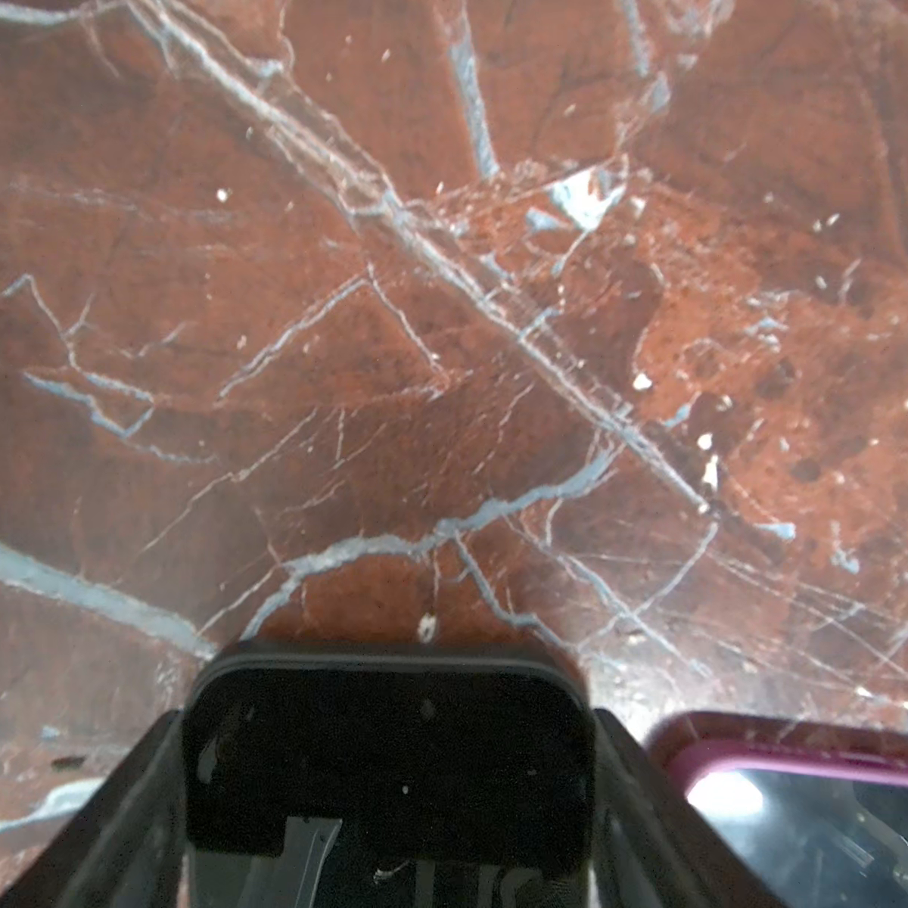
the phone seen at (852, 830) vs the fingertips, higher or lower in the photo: Lower
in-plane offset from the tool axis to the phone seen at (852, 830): Right: 83 mm, then down: 10 mm
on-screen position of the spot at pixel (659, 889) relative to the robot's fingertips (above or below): Below
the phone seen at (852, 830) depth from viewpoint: 91 mm
